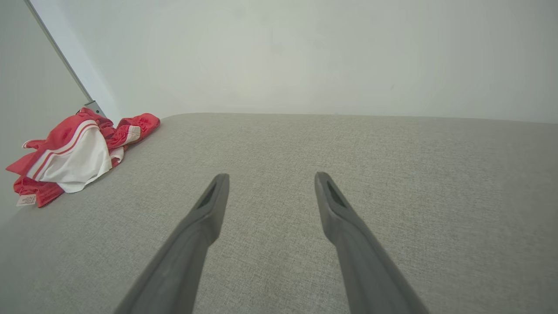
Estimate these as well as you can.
Q: How far away does the point at (280, 82) sit from the point where this was shot? Use centimetres. No need to be exact. Don't use digits.
A: Fifty-eight centimetres
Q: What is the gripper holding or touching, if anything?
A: Nothing, it's empty
Q: Looking from the camera, how much further away is the spot at pixel (73, 155) than the point at (460, 205)? Use centimetres. No need to be exact. Don't use digits.
A: Seventeen centimetres
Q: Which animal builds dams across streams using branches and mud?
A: The beaver
Q: How far off is the point at (311, 266) from the spot at pixel (73, 155)? Use centimetres. No need to be exact. Don't use digits.
A: Forty-three centimetres
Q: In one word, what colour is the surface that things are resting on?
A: Grey
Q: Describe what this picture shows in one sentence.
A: Two dark gripper fingers reach over a plain grey surface, with a crumpled red and white cloth lying at the left near a pale wall.
